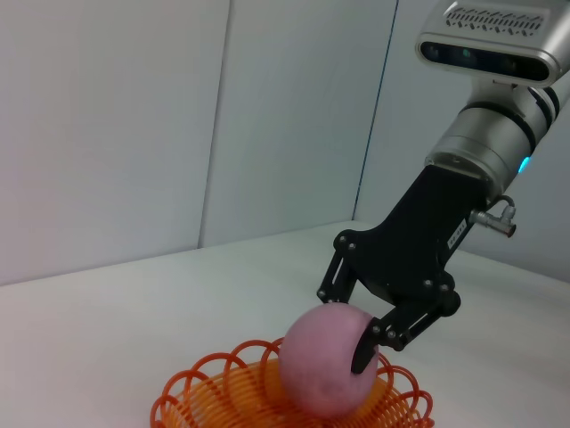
what depth is the pale wall at <134, 125> at
0.524 meters
what depth is the spot at <276, 45> at
0.643 meters
what depth is the spot at <403, 240> at
0.314 meters
what depth is the spot at <153, 132> at
0.544 meters
